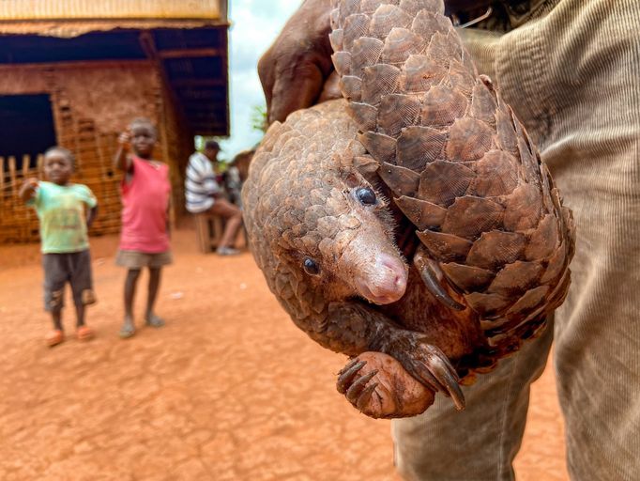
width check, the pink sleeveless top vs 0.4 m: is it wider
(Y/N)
N.
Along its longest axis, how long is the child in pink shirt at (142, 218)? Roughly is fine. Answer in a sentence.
I'd say 1.1 m.
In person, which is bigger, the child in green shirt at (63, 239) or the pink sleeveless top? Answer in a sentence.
The child in green shirt is bigger in reality.
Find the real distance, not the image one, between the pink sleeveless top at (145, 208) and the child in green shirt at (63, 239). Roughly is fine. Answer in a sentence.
The distance is about 0.4 m.
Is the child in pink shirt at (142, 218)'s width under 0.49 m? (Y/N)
Y.
